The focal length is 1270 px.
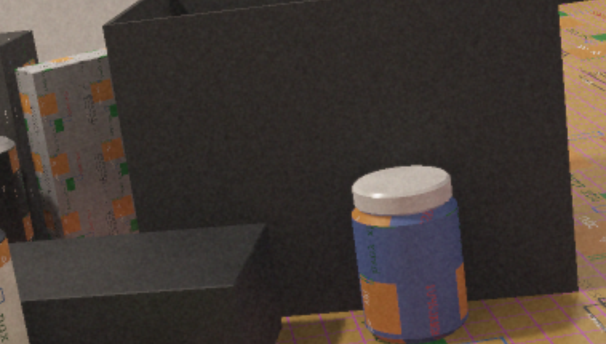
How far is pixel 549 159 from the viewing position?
2.785 feet

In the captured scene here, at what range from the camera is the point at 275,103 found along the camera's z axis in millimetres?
856

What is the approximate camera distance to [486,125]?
2.777ft

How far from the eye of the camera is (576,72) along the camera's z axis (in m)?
1.524

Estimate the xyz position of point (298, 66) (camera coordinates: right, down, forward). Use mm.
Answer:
(-3, -70, 848)

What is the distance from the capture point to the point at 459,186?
86.0 cm

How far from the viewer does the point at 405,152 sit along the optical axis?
33.75 inches

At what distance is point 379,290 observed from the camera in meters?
0.817

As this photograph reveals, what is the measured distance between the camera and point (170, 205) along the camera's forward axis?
0.884m

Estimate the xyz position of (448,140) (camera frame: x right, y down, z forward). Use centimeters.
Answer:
(9.8, -2.1, 85.2)

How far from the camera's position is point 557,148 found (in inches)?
33.32
